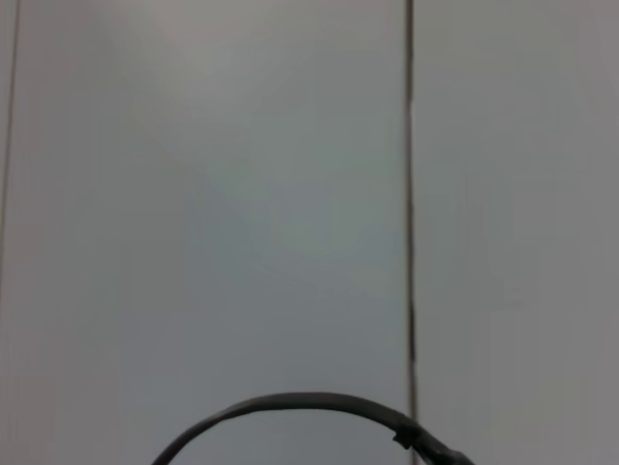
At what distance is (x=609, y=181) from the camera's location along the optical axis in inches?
16.98

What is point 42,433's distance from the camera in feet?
1.827

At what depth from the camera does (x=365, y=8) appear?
50.5 centimetres

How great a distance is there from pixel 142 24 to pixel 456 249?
0.348 metres

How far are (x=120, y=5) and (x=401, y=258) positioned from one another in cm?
35.1

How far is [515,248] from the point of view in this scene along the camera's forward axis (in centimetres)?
44.6

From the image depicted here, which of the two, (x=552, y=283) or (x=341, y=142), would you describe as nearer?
(x=552, y=283)

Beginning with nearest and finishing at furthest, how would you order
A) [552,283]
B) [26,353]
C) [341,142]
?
1. [552,283]
2. [341,142]
3. [26,353]

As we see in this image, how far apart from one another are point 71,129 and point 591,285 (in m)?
0.462

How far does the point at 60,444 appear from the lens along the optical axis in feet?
1.808

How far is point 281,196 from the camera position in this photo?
0.514 meters

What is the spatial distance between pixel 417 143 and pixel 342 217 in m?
0.083

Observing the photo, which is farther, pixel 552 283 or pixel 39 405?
pixel 39 405

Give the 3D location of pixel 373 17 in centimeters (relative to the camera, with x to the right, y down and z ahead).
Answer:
(5.2, -17.4, 50.2)

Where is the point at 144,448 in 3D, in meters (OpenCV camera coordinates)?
(-0.138, 0.181, 0.526)

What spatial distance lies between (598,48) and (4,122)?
0.523 meters

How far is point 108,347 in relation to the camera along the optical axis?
547 mm

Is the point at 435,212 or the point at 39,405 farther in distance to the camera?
the point at 39,405

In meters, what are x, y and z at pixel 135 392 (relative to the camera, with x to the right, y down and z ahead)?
(-0.149, 0.137, 0.534)

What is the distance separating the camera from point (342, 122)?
0.505 meters

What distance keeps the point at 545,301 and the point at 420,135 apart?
15.5cm

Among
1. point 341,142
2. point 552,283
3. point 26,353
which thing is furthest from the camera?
point 26,353

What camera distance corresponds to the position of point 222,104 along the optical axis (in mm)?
539
